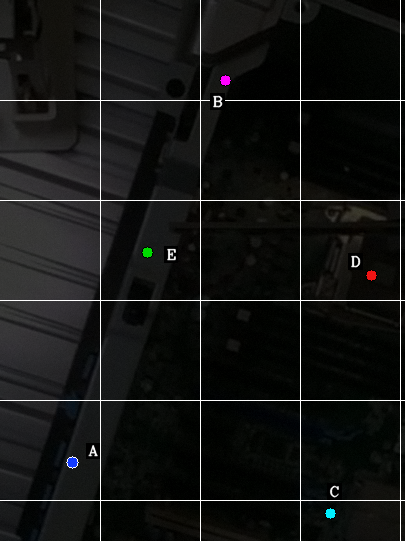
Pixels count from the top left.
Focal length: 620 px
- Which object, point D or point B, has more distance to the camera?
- Point D
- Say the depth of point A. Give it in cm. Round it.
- About 25 centimetres
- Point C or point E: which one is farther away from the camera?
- Point C
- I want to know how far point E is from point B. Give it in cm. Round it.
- About 9 centimetres
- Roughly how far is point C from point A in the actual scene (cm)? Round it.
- About 24 centimetres
